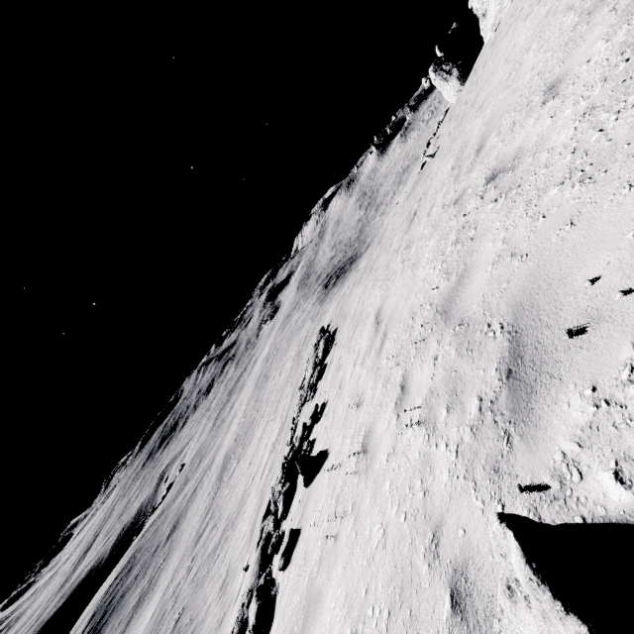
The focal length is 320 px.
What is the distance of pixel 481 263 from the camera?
3381 mm

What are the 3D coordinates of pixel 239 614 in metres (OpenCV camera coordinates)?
(-1.95, 7.46, 7.95)

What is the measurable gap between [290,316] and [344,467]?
2589 inches

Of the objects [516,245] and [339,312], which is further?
[339,312]

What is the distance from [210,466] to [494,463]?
58501 mm

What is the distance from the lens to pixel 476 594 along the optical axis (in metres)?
1.70

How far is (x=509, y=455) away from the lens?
1.89 meters

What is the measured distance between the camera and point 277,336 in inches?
2653

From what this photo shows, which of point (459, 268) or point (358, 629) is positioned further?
point (459, 268)

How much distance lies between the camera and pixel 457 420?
2578 mm

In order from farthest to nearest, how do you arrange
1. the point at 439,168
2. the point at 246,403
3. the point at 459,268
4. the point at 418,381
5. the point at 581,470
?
the point at 246,403
the point at 439,168
the point at 459,268
the point at 418,381
the point at 581,470

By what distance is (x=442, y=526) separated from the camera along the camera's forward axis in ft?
7.24

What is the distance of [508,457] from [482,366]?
816 mm

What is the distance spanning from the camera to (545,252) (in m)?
2.40

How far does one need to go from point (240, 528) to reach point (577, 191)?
1015 inches

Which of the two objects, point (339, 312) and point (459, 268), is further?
point (339, 312)

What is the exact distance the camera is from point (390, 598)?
2430 millimetres

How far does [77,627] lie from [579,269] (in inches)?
3191

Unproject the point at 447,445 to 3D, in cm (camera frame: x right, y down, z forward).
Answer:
(105, 104, 257)

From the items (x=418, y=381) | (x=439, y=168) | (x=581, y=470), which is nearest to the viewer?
(x=581, y=470)

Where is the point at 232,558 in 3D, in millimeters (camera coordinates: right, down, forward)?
(-5289, 15064, 19797)

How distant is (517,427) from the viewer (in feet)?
6.32

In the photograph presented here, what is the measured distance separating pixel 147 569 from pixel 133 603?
5101 millimetres
